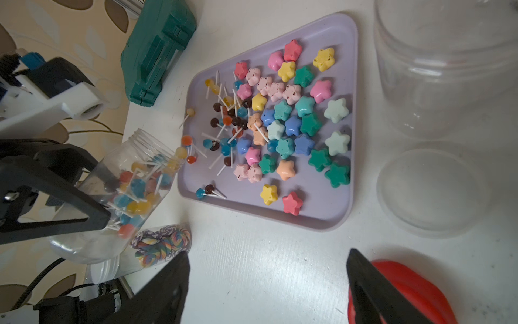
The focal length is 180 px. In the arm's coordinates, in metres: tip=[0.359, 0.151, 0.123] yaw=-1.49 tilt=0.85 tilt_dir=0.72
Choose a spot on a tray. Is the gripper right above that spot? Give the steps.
Tray: at (322, 207)
Where the gripper would land: (324, 231)
Error right in the picture ~ -0.003 m
Error up in the picture ~ 0.020 m
Picture right, in the arm's axes = (cos(yaw), sin(yaw)) = (cos(-1.49), sin(-1.49)) = (0.081, -0.997)
Picture up, in the arm's axes = (-sin(yaw), cos(yaw)) = (0.997, 0.081)
Move = error right * picture right + error up * picture up = -0.003 * (0.081, -0.997) + 0.020 * (0.997, 0.081) = (0.020, 0.005) m
Target = tip + move = (0.359, 0.151) + (0.020, 0.005) = (0.379, 0.156) m
Distance to move = sqrt(0.020**2 + 0.005**2) = 0.021 m
Lined up (within 0.02 m)? 0.021 >= 0.02, so no
